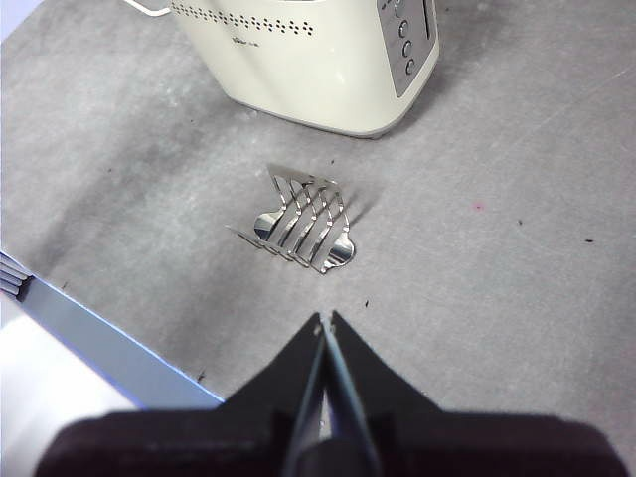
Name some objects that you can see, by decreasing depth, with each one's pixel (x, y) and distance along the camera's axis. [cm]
- metal toast rack: [310, 227]; 44.3 cm
- cream toaster: [352, 68]; 37.8 cm

